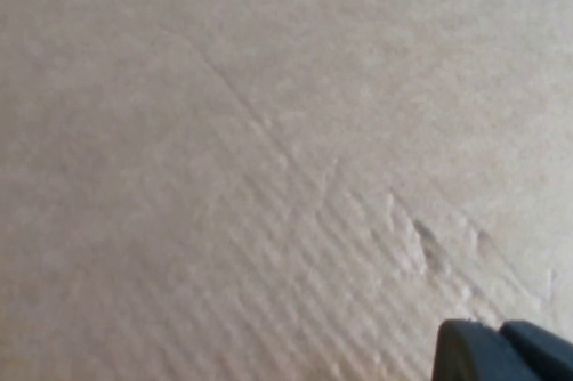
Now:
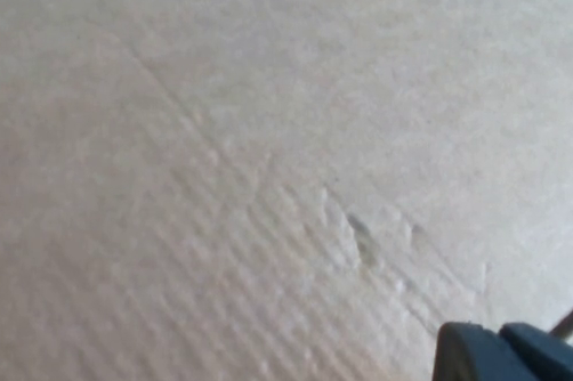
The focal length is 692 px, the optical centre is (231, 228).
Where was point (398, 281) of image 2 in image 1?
[465, 287]
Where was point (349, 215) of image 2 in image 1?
[415, 220]
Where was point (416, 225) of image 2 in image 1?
[481, 231]
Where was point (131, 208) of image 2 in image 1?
[207, 211]
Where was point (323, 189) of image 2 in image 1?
[389, 195]
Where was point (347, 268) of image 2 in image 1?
[414, 274]
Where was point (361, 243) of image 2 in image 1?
[427, 249]
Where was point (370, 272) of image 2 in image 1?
[436, 277]
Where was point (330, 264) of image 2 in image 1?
[397, 269]
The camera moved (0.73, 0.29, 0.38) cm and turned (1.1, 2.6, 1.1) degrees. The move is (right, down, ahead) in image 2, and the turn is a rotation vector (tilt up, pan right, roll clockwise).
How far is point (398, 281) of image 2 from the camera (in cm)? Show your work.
Same point in image 1: (465, 287)
Lens distortion: small
With the camera's turn undone = (465, 287) rotated by (-1.1, -2.6, -1.1) degrees = (432, 295)
Disparity in x = 432 - 398 = 34 px
Pixels from centre = 432 - 231 = 201 px
Depth = (focal length * move right - pixels from centre * move ahead) / disparity = (692 * 0.73 - 201 * 0.38) / 34 = (505.16 - 76.38) / 34 = 428.78 / 34 = 12.6 cm
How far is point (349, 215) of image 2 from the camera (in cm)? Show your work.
Same point in image 1: (415, 220)
Lens distortion: small
With the camera's turn undone = (415, 220) rotated by (-1.1, -2.6, -1.1) degrees = (382, 230)
Disparity in x = 382 - 349 = 33 px
Pixels from centre = 382 - 231 = 151 px
Depth = (focal length * move right - pixels from centre * move ahead) / disparity = (692 * 0.73 - 151 * 0.38) / 33 = (505.16 - 57.38) / 33 = 447.78 / 33 = 13.6 cm
